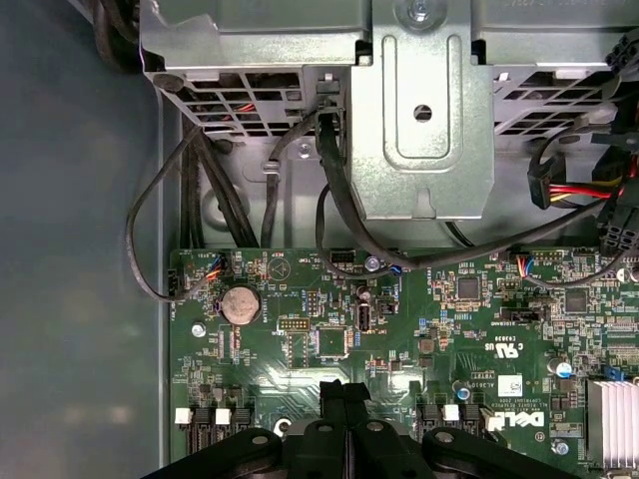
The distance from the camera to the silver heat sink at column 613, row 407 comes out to 20.1 cm.
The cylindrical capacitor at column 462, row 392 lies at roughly 20.7 cm from the camera.
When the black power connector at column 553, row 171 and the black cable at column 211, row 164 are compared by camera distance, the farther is the black cable.
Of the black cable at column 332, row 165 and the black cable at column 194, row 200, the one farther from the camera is the black cable at column 194, row 200.
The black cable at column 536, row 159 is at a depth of 19.1 cm.
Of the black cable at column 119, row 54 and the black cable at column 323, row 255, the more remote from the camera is the black cable at column 323, row 255.
